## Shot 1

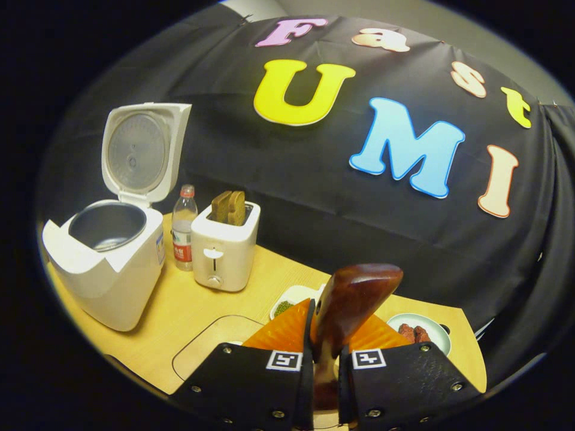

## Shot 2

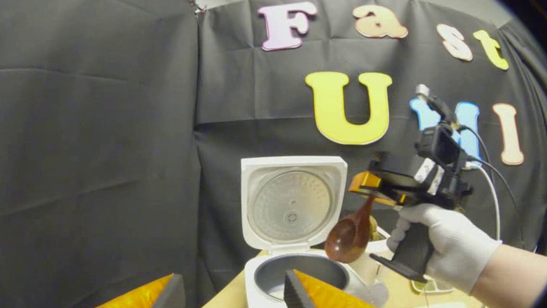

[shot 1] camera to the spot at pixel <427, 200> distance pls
482 millimetres
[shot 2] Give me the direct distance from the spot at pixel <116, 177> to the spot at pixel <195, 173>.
419 millimetres
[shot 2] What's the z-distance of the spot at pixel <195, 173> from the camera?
1027 millimetres
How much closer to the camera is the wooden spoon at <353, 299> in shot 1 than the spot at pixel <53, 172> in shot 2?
367 millimetres
